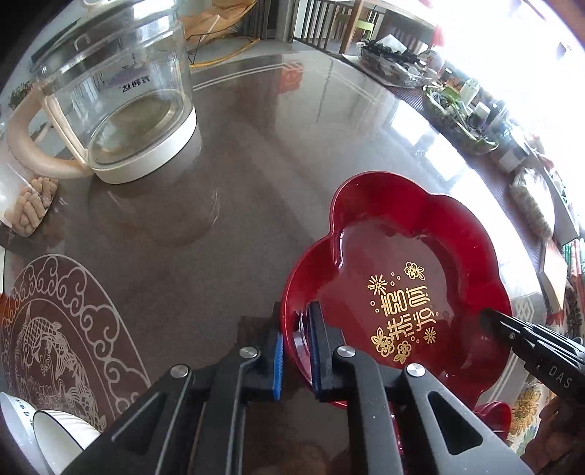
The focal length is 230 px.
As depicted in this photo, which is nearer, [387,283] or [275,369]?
[275,369]

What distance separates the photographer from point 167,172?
0.613 ft

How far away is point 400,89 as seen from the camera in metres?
0.444

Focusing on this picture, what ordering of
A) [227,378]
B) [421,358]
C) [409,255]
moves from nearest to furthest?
[227,378]
[421,358]
[409,255]

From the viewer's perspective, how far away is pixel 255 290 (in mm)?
160

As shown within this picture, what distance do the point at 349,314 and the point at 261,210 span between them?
0.108 m

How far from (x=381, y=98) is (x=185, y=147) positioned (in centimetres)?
30.9

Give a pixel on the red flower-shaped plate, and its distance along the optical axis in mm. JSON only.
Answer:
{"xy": [402, 285], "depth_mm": 155}

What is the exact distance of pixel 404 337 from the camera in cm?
14.1

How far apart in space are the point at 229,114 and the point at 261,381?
0.890ft

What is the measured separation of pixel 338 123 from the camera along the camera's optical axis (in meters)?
0.242

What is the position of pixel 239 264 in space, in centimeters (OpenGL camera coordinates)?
(-4.3, -1.0, -16.6)

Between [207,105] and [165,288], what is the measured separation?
23.1 centimetres

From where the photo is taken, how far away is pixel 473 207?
9.05 inches

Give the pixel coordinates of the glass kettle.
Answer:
[121, 106]

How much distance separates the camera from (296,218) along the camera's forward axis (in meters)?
0.186

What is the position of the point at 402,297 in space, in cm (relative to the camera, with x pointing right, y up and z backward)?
(7.9, -3.5, -15.2)

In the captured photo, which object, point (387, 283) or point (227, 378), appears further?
point (387, 283)

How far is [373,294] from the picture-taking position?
0.150m
